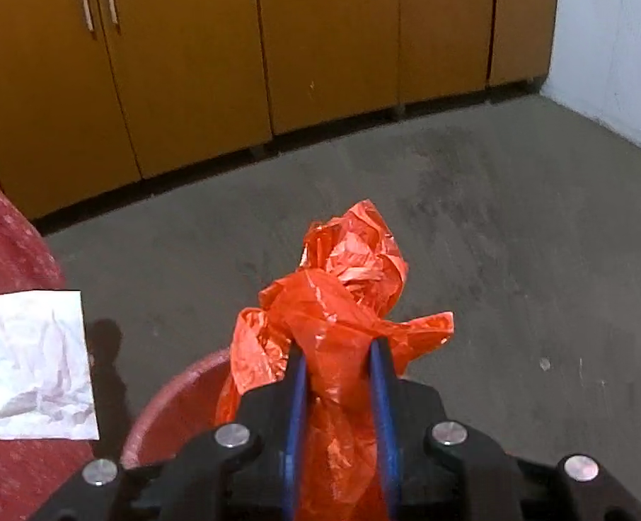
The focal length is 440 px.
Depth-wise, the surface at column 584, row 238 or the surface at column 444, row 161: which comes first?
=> The surface at column 584, row 238.
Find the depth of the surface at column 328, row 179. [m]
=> 1.133 m.
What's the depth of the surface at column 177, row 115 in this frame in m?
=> 1.031 m.
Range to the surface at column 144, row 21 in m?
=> 0.840 m.
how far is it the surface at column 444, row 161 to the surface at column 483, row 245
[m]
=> 0.363 m.
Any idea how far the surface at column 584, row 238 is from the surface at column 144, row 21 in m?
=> 1.151 m.
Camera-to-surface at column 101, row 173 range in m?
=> 1.026 m.
